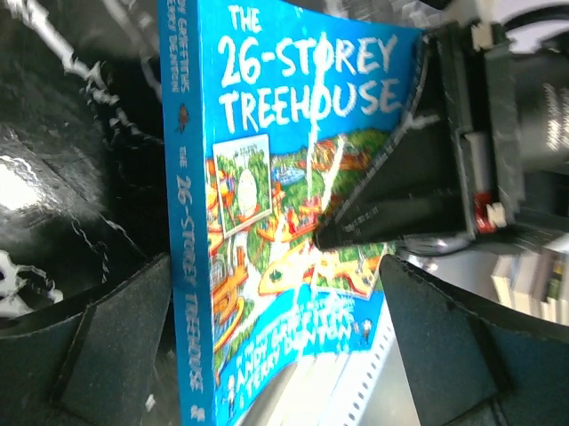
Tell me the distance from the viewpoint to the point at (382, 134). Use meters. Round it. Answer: Approximately 0.18 meters.
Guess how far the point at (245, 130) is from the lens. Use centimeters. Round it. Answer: I'd estimate 14 centimeters.
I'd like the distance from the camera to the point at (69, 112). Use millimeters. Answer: The depth is 158 millimeters.
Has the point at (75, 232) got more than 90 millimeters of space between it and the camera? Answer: yes
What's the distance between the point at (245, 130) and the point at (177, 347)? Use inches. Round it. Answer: Just about 4 inches.
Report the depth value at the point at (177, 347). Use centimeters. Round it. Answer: Approximately 15 centimeters.
